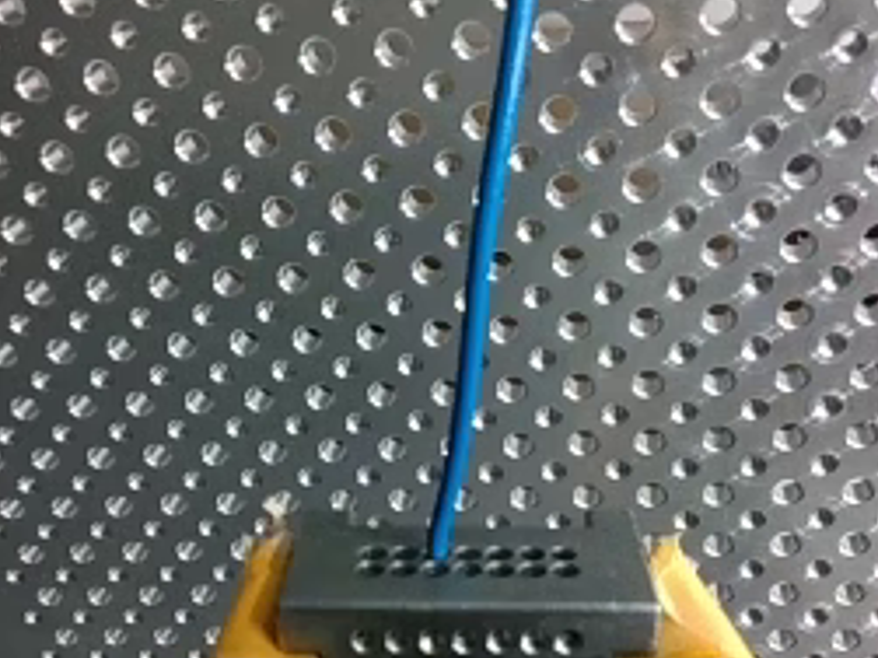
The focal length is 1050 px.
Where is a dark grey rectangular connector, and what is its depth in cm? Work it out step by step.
Position in the image: (515, 614)
Endpoints: (281, 599), (655, 603)
Size in pixels = sqrt((655 - 281)^2 + (603 - 599)^2) = 374 px
Physical size: about 4.0 cm
Depth = focal length * physical size / size in pixels = 1050 * 4.0 / 374 = 11.2 cm
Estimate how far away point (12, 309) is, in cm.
32.5
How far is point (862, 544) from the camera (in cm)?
33.2
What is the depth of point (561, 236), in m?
0.288
